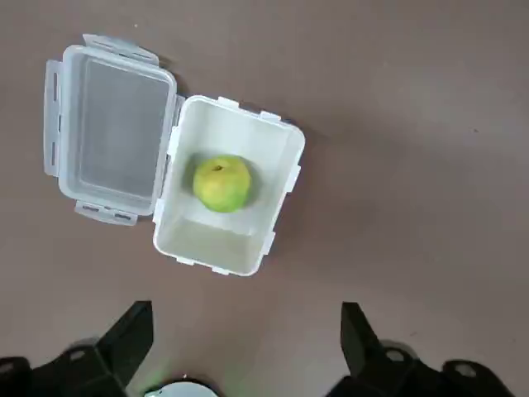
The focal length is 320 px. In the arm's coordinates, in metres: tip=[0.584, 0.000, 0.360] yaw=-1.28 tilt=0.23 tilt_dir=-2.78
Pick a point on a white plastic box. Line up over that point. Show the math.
White plastic box: at (273, 158)
Where the gripper would land: (260, 155)
Gap right in the picture ~ 0.019 m
Gap up in the picture ~ -0.005 m
Picture right, in the arm's axes = (cos(yaw), sin(yaw)) = (cos(-1.28), sin(-1.28)) = (0.287, -0.958)
Picture up, in the arm's axes = (-sin(yaw), cos(yaw)) = (0.958, 0.287)
Move = gap right * picture right + gap up * picture up = 0.019 * (0.287, -0.958) + (-0.005) * (0.958, 0.287) = (0.001, -0.020) m
Target = tip + move = (0.584, 0.000) + (0.001, -0.020) = (0.585, -0.020) m
Distance to move = sqrt(0.001**2 + (-0.020)**2) = 0.02002 m
Lined up before moving (within 0.02 m)? 0.02002 >= 0.02, so no
